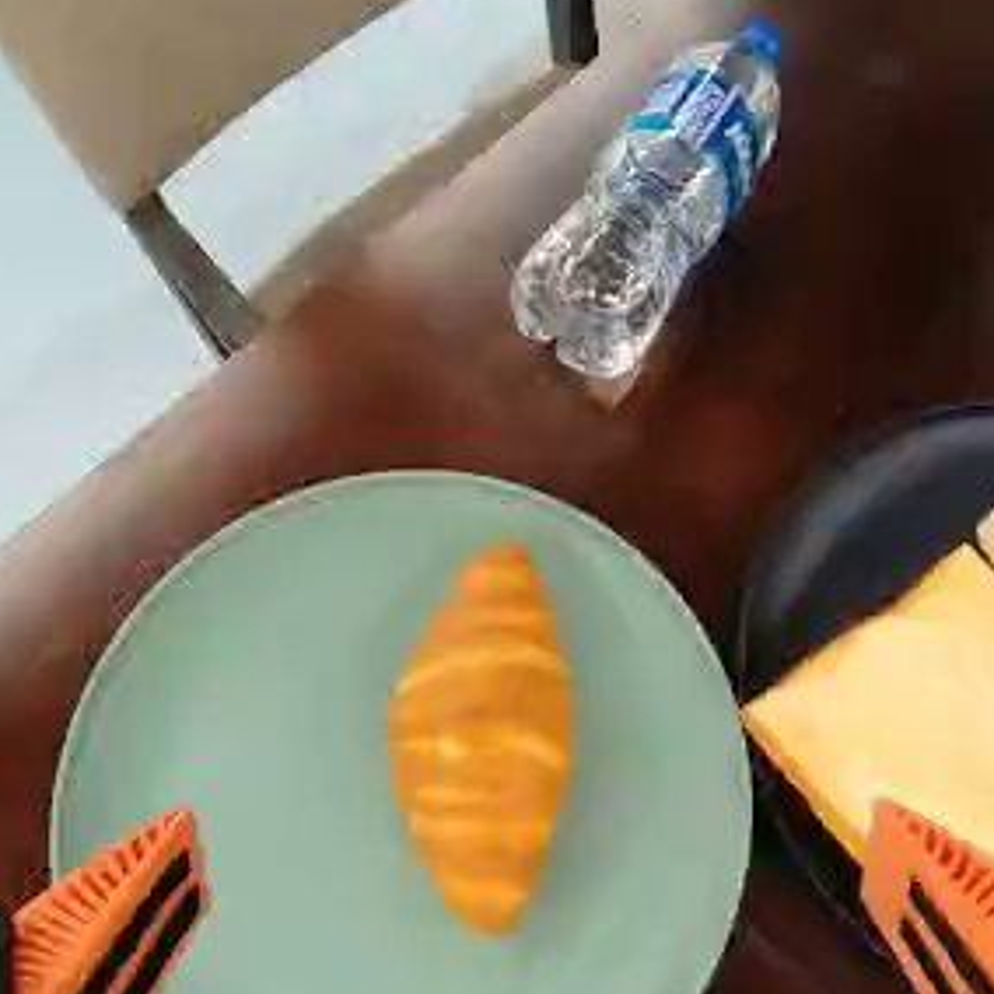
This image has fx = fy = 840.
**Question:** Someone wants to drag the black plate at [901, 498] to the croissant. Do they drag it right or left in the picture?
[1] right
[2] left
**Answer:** 2

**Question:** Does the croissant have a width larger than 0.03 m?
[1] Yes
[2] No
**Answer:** 1

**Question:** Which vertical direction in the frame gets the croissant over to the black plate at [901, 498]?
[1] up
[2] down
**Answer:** 1

